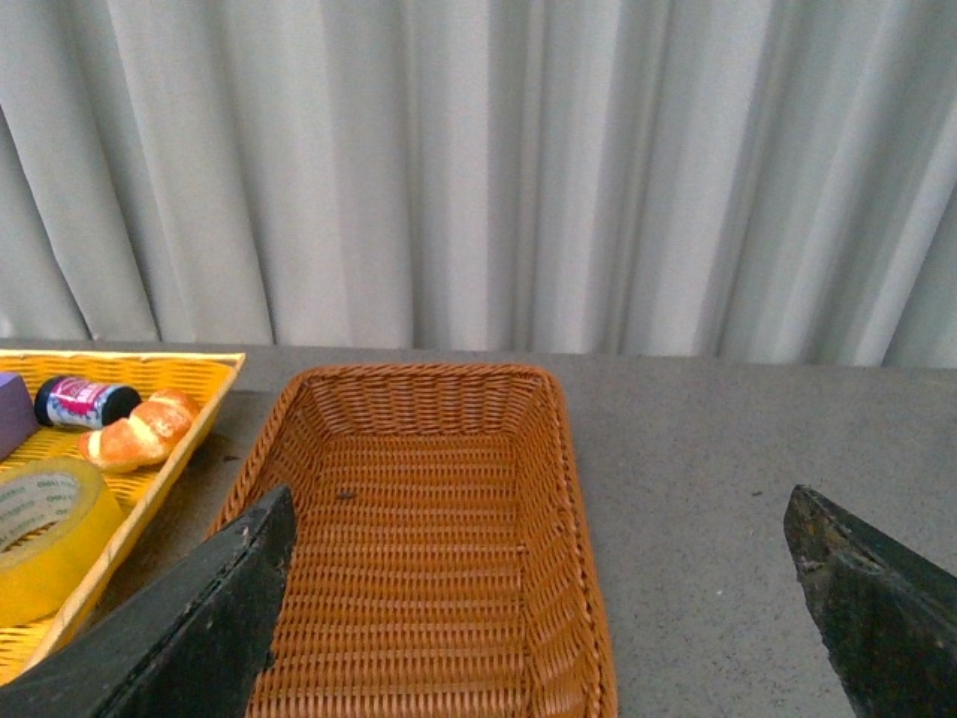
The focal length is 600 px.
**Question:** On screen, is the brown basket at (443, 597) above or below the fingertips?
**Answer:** below

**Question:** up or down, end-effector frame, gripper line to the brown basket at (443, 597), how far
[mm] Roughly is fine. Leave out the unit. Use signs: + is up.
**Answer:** -264

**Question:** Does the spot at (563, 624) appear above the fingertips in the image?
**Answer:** no

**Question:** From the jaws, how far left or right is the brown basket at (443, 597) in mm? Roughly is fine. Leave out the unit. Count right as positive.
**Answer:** -33

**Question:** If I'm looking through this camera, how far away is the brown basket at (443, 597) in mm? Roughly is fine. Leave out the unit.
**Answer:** 399

